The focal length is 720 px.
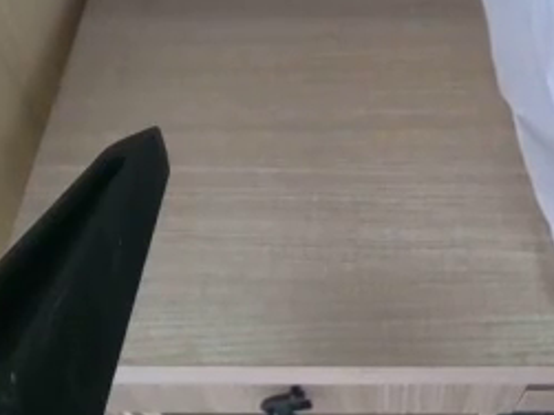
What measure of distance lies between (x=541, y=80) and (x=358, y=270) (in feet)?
0.513

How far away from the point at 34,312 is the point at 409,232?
1.166 ft

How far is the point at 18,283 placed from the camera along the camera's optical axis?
99 millimetres

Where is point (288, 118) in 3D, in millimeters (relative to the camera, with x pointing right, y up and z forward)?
(8, 59, 492)

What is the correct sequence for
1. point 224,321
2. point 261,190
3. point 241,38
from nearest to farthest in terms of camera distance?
point 224,321 → point 261,190 → point 241,38

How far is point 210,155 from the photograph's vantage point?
48.2 centimetres

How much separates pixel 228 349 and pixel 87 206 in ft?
1.011

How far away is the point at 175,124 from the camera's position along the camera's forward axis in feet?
1.636

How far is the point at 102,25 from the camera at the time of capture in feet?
1.822

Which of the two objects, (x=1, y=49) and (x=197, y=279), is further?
(x=1, y=49)

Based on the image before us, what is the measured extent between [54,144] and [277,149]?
0.482 ft

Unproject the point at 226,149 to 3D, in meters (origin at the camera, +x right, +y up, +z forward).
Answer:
(-0.032, 0.038, 0.483)

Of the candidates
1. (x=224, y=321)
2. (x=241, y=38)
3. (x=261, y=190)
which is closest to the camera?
(x=224, y=321)

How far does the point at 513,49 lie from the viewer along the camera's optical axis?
1.479 feet

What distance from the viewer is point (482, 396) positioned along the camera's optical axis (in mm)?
487

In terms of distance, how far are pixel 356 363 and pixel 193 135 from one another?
189 millimetres

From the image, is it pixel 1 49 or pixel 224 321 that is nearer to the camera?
pixel 224 321

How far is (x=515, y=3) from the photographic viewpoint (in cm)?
44.0

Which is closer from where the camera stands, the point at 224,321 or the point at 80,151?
the point at 224,321

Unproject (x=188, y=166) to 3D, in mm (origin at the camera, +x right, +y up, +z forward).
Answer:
(-55, 26, 479)

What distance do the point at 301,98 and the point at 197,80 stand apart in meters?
0.075

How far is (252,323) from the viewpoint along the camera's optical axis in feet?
1.365

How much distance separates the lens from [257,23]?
54.3cm
